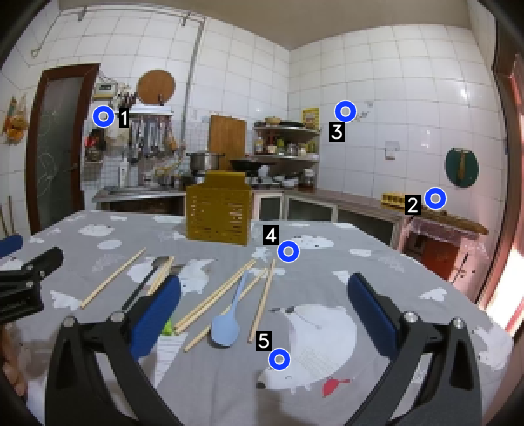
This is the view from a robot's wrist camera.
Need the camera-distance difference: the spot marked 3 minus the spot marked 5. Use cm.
162.4 centimeters
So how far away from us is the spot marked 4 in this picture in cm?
44.6 centimeters
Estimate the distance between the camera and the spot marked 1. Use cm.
112.2 centimeters
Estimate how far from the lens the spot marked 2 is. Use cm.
123.7 centimeters
